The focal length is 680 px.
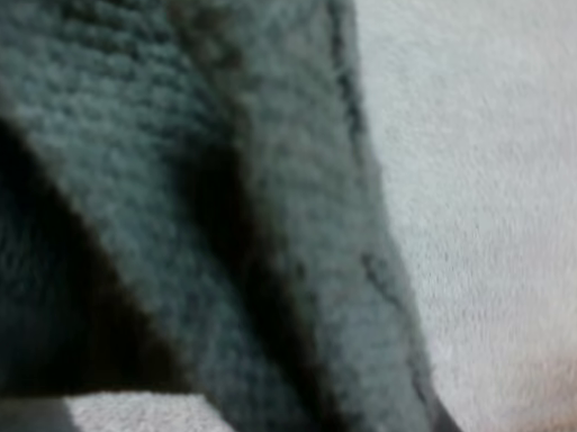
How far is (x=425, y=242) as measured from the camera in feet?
1.207

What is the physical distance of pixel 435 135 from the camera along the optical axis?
1.208ft

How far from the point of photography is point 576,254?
0.439m

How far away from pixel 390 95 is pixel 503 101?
8.5 centimetres

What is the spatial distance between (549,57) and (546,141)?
5.1 cm

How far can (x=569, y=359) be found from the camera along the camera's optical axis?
1.448 feet

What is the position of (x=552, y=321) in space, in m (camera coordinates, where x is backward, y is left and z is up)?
(-0.429, -0.168, -0.067)

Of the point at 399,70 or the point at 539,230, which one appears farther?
the point at 539,230

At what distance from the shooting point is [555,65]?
1.371 feet

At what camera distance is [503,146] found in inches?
15.63

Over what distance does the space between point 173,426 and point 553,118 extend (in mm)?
288

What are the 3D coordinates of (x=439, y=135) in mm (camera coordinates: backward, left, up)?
(-369, -82, 44)

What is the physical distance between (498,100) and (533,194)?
2.51 inches

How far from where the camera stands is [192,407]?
301 mm

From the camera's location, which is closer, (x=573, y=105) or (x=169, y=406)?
(x=169, y=406)

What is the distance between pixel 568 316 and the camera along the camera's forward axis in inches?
17.24

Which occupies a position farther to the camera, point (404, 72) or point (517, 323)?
point (517, 323)
